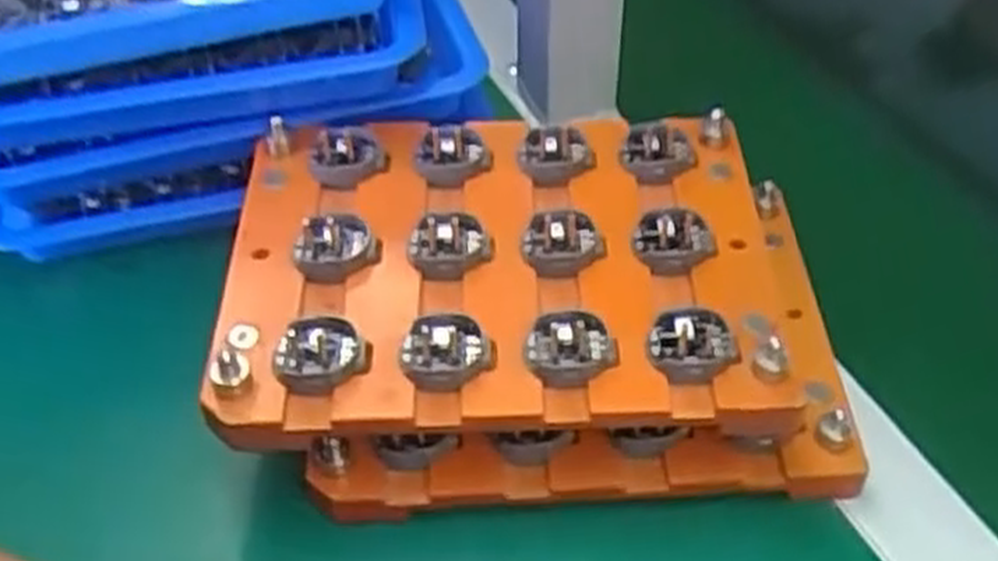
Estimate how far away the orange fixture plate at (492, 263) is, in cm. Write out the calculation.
Edge pixels: (216, 318), (814, 306)
Actual size ≈ 21.1 cm
Size in the image = √((814 − 216)² + (318 − 306)²) = 598 px
Focal length ≈ 1110 px
Depth = focal length × actual size / size in the image = 1110 × 21.1 / 598 = 39.2 cm
